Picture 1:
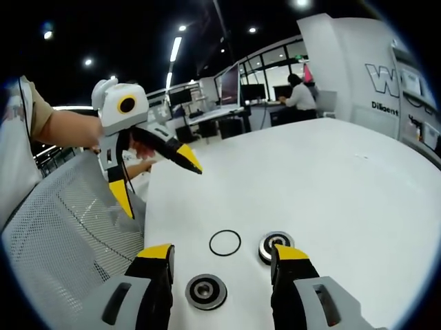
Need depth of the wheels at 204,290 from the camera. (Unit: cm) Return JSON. {"answer_cm": 11.1}
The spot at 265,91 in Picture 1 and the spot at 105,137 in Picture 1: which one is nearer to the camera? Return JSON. {"answer": "spot at 105,137 in Picture 1"}
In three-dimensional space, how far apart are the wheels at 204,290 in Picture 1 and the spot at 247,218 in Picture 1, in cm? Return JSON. {"answer_cm": 12.8}
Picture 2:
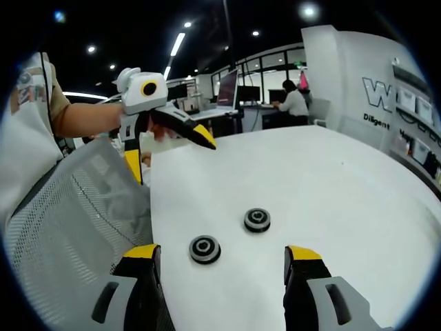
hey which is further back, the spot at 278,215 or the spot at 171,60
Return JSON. {"answer": "spot at 171,60"}
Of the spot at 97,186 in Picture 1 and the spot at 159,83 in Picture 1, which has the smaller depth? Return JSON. {"answer": "spot at 97,186 in Picture 1"}
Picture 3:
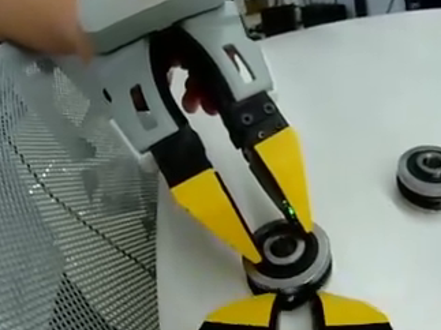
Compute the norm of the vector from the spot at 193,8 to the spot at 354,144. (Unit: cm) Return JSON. {"answer_cm": 15.1}
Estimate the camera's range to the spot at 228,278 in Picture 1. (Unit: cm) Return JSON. {"answer_cm": 13.7}
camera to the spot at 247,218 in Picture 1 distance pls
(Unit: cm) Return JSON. {"answer_cm": 21.5}
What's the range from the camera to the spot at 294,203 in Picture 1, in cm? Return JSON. {"answer_cm": 22.2}
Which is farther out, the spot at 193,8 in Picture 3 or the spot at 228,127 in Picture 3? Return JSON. {"answer": "spot at 228,127 in Picture 3"}
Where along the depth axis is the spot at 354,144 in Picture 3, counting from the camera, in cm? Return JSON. {"answer_cm": 19.9}
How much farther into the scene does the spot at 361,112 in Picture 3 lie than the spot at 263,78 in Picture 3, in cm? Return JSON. {"answer_cm": 9.9}
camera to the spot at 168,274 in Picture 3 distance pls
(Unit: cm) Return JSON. {"answer_cm": 16.2}
